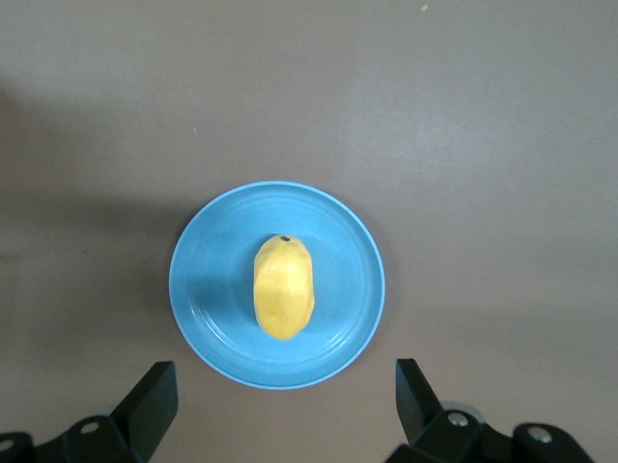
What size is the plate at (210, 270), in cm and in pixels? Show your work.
True size: about 19.6 cm
Edge pixels: (169, 285), (384, 285)
Size in pixels = 384 - 169 = 215 px
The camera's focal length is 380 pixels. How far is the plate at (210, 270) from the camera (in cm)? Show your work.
Distance from the camera = focal length * true size / size in pixels = 380 * 19.6 / 215 = 34.6 cm
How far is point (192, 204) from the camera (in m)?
0.350
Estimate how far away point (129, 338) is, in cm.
37.2
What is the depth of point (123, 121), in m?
0.340
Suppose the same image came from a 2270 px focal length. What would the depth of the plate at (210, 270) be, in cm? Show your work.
Distance from the camera = focal length * true size / size in pixels = 2270 * 19.6 / 215 = 206.9 cm
